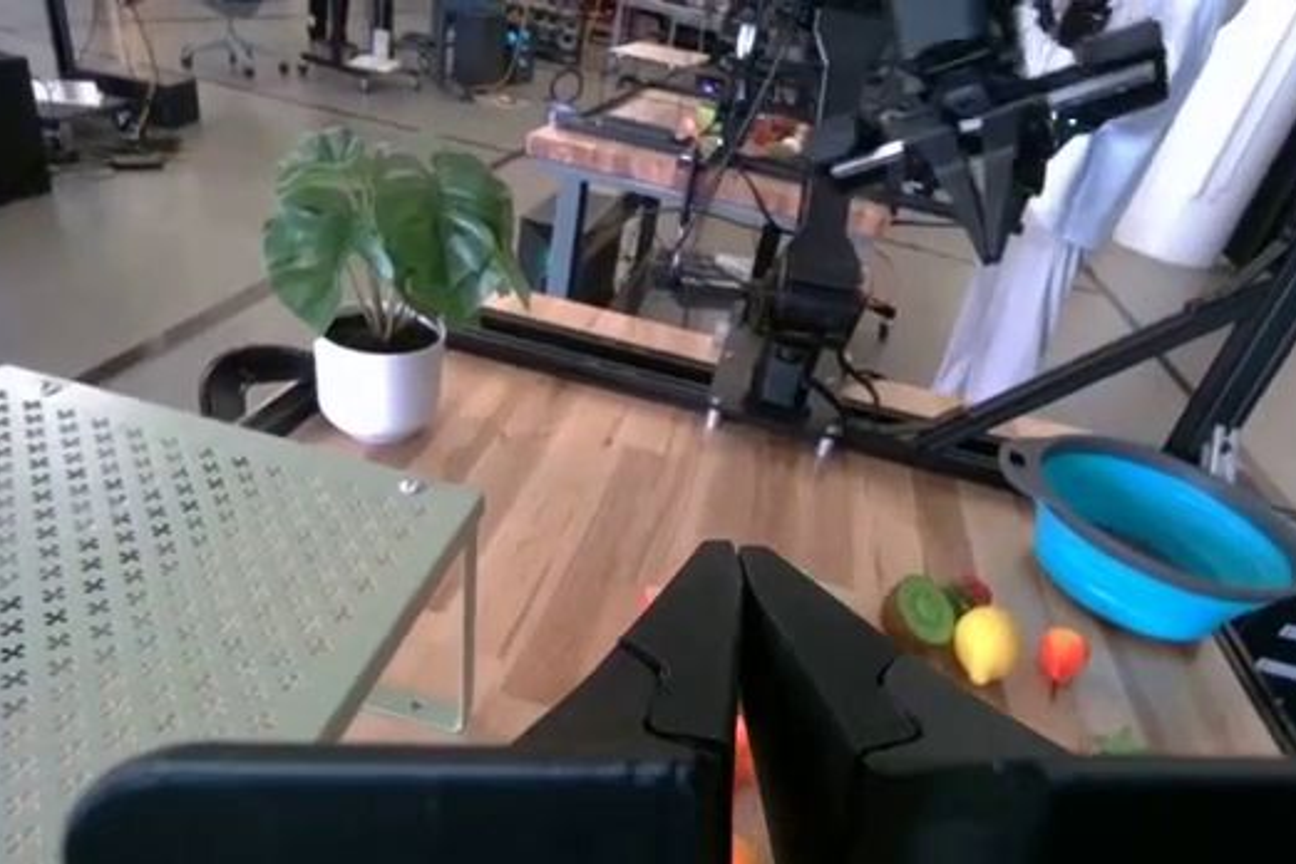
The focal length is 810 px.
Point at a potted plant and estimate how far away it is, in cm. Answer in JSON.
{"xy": [388, 234], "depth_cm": 49.8}
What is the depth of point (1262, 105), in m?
4.112
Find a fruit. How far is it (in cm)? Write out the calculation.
Location: (984, 634)
Edge pixels: (985, 607), (985, 684)
Size in the image = 684 − 607 = 77 px
Physical size ≈ 4.9 cm
Distance = focal length × physical size ÷ size in the image = 810 × 4.9 ÷ 77 = 51.5 cm
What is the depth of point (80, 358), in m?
2.455
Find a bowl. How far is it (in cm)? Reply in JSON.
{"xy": [1215, 554], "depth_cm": 64.5}
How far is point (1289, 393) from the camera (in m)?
3.342
